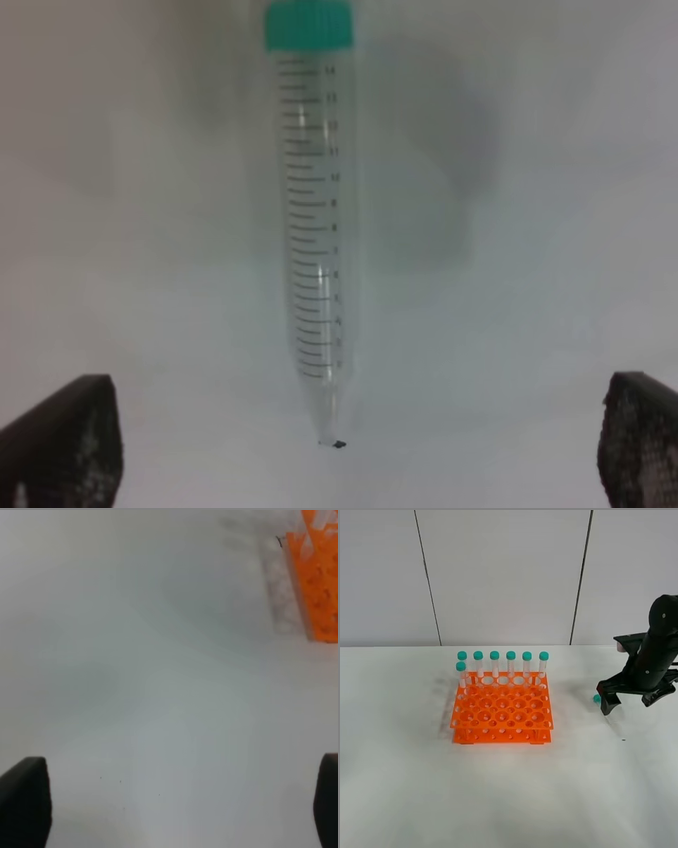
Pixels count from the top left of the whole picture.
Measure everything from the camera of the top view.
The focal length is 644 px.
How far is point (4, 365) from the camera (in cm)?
20.0
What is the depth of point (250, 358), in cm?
20.0
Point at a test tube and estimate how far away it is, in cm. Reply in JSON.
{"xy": [308, 212], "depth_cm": 18.9}
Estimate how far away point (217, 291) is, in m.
0.20
